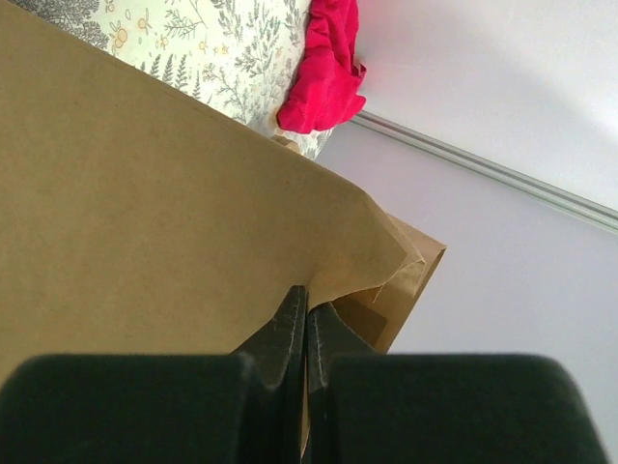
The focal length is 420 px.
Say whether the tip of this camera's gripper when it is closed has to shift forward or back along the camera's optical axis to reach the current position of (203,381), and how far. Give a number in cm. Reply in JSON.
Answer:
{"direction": "back", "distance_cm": 11.7}

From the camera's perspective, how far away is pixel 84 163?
6.71 inches

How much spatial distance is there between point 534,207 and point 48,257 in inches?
37.50

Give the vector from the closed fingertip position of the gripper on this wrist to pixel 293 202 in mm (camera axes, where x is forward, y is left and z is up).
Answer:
(0, 6, 31)

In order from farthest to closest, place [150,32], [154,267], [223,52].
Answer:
[223,52], [150,32], [154,267]

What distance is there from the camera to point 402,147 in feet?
3.269

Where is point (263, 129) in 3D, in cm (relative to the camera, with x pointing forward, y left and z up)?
(66.4, 7.3, 16.4)

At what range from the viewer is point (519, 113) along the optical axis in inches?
30.07

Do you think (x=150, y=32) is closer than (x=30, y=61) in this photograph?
No

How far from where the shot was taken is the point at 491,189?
933 mm

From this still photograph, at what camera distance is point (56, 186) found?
0.174m

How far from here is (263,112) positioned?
25.30 inches

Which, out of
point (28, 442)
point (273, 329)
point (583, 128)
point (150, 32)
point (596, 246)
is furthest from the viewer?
point (596, 246)

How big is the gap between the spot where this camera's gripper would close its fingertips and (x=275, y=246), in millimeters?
19

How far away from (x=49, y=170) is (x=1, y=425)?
17.2 cm

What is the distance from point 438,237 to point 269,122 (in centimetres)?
46.4

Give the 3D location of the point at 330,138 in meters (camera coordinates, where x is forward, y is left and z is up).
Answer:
(1.029, -0.054, 0.230)

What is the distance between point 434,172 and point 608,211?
1.212 ft

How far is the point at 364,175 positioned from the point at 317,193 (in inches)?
33.73

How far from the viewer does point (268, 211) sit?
0.151 meters

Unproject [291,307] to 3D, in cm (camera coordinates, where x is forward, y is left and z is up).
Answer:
(11.7, 0.5, -2.1)

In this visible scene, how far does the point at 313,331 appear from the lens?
0.327ft

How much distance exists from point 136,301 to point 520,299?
33.65 inches

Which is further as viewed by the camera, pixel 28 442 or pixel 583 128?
pixel 583 128

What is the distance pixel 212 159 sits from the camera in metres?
0.159

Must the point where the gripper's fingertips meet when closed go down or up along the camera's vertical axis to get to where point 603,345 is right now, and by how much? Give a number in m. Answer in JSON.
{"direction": "down", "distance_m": 0.203}

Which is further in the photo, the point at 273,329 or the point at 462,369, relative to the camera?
the point at 273,329
